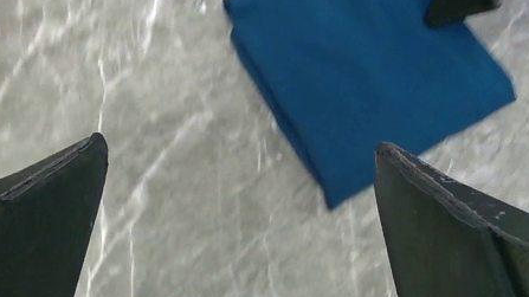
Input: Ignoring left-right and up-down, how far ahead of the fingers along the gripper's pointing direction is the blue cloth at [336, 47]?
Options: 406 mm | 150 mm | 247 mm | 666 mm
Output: 247 mm
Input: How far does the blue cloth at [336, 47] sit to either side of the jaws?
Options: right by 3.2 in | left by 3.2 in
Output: right by 3.2 in
